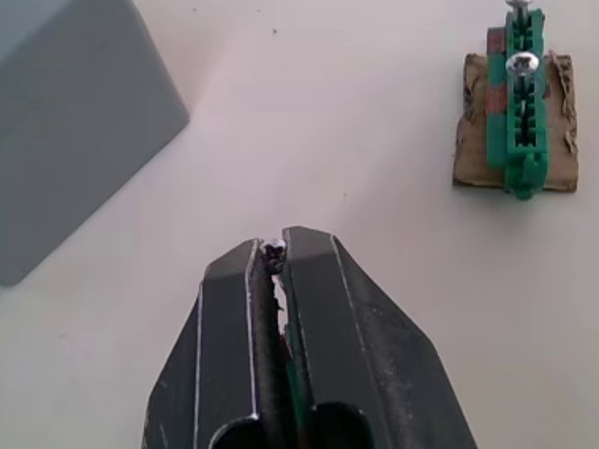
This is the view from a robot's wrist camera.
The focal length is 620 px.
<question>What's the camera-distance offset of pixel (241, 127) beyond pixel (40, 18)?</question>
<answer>~1.6 inches</answer>
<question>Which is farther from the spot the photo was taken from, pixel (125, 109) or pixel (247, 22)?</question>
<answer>pixel (247, 22)</answer>
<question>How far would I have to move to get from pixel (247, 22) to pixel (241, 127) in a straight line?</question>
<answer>~1.5 inches</answer>
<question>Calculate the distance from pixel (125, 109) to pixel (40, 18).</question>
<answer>~1.3 inches</answer>
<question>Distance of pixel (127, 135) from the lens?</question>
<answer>~6.1 inches</answer>
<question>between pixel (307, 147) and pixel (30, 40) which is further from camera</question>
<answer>pixel (307, 147)</answer>
